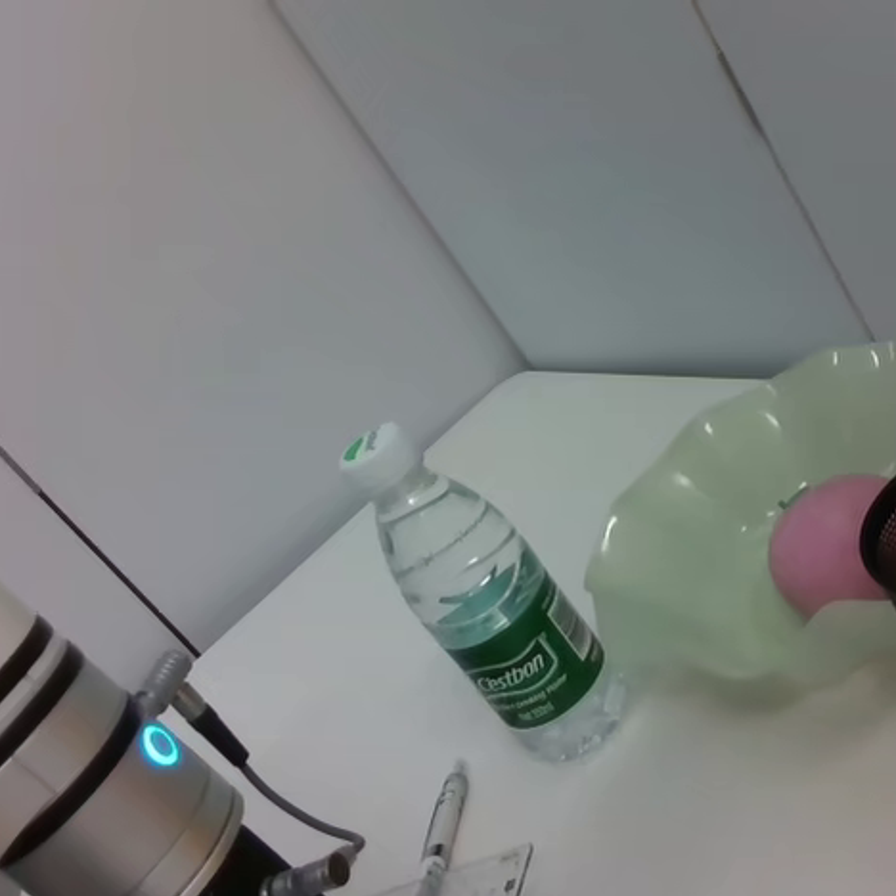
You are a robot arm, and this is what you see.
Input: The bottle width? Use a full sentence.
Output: The bottle measures 0.059 m across.
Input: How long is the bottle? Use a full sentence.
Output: A ruler laid along the bottle would read about 0.181 m.
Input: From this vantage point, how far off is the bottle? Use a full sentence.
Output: The distance from the camera to the bottle is 0.503 m.
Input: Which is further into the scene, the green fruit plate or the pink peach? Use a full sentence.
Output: Of the green fruit plate and the pink peach, the one with the larger depth is the green fruit plate.
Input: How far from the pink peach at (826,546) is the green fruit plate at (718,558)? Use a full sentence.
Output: A straight line from the green fruit plate to the pink peach would be 0.108 m long.
